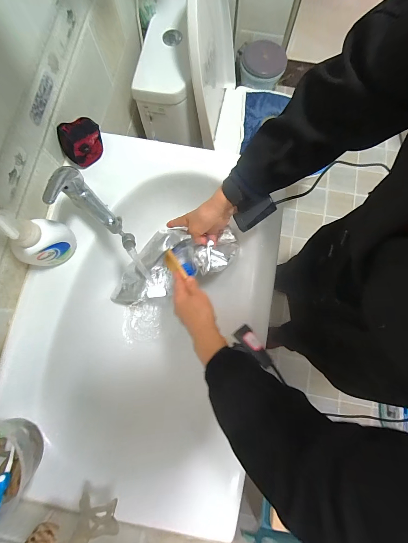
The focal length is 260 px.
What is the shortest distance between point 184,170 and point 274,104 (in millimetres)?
660

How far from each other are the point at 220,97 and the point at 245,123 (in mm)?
203

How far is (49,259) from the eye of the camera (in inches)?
18.66

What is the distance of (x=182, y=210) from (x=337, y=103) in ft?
1.418

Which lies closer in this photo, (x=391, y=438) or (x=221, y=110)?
(x=391, y=438)

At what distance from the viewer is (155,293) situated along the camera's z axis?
0.615 metres

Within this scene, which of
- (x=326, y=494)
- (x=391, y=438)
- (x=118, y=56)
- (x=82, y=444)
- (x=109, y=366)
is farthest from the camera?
(x=118, y=56)

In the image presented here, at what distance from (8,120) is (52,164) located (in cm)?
11.5

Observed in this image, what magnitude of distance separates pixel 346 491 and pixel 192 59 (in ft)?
3.029

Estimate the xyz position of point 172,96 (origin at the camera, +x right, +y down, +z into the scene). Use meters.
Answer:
(-0.089, -0.493, 0.727)

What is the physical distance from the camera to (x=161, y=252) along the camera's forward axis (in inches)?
22.07

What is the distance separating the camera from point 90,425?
0.502 m

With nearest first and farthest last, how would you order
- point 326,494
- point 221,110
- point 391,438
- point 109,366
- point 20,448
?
point 326,494 < point 391,438 < point 20,448 < point 109,366 < point 221,110

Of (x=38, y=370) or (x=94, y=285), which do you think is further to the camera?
(x=94, y=285)

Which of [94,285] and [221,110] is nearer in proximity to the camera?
[94,285]

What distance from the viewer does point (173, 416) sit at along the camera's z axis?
0.554 m

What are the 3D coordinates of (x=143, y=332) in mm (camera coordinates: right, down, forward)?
(-151, 154, 646)

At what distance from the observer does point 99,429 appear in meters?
0.502

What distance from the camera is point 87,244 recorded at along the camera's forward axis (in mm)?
561

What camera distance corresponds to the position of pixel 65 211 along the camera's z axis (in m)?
0.526

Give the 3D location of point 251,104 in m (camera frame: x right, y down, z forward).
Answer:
(0.184, -0.651, 1.006)

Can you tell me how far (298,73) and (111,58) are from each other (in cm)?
147.1

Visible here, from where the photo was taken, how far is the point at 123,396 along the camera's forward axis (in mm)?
561
